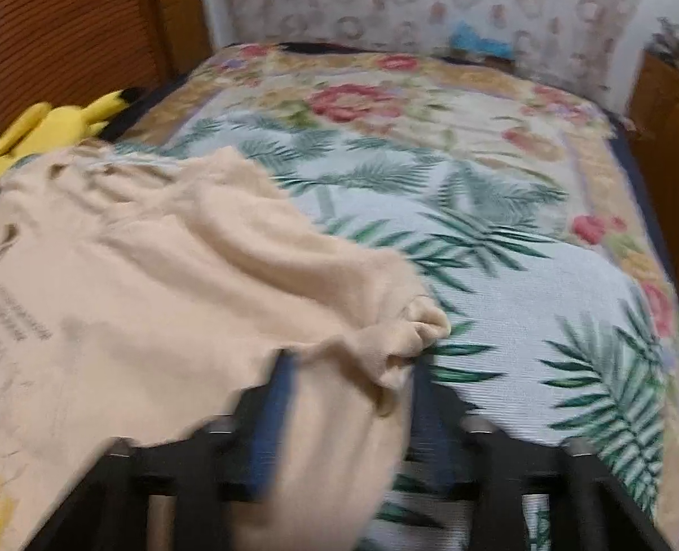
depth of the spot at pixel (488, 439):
0.074 m
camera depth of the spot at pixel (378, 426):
0.115 m
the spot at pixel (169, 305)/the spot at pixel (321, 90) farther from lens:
The spot at pixel (321, 90)
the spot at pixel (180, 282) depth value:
0.149 m
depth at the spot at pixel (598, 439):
0.097 m
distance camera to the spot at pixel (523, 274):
0.145 m
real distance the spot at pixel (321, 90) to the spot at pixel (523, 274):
0.927 m
